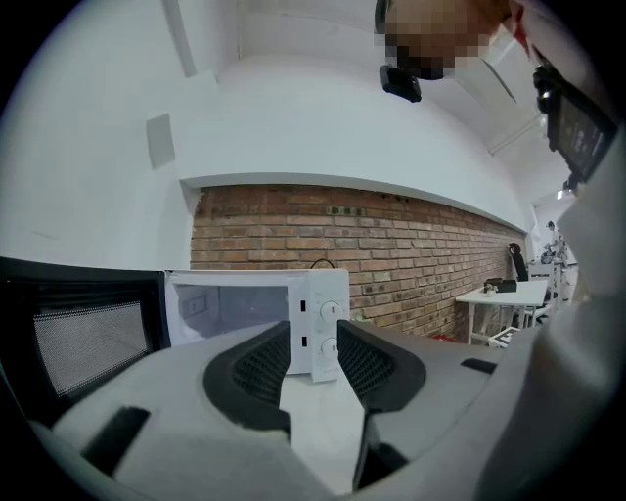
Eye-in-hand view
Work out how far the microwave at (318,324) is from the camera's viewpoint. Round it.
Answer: Around 26 cm
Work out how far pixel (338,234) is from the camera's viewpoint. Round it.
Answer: Around 71 cm
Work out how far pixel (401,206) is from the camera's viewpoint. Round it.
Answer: Around 80 cm
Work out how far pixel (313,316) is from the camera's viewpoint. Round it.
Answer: Around 26 cm
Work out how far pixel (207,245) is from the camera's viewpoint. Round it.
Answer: Around 61 cm
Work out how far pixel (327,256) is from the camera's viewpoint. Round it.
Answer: Around 69 cm
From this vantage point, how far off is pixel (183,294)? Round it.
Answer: Around 30 cm
